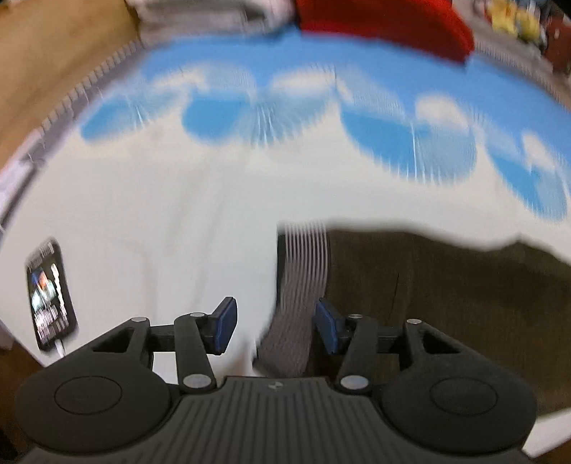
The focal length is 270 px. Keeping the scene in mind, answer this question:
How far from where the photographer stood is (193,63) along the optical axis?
0.581 meters

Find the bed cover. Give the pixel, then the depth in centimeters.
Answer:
[177, 214], 33.9 centimeters

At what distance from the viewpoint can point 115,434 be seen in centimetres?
3.5

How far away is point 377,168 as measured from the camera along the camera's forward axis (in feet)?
1.252

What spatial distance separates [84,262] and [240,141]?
0.988ft

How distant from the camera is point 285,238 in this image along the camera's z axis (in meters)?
0.317

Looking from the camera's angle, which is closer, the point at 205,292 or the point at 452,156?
the point at 205,292

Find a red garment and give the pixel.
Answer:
[386,23]

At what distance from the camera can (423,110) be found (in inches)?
18.46

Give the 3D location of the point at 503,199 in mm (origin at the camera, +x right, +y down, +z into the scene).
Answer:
(390, -60, 359)

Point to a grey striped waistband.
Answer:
(304, 279)

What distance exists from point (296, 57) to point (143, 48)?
58.3 centimetres

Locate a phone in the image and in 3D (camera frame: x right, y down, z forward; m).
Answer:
(50,293), at (-0.337, 0.085, 0.267)

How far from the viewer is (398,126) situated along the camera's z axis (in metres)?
0.435

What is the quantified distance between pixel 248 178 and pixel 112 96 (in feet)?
1.673

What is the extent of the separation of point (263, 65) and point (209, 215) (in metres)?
0.435

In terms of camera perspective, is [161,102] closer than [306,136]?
No

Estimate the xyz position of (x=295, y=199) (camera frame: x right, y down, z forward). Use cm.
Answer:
(1.3, -4.3, 35.1)

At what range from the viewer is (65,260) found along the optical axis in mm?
301

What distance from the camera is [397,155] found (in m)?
0.397

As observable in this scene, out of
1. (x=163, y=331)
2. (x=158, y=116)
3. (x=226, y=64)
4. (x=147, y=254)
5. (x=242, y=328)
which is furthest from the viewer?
(x=226, y=64)
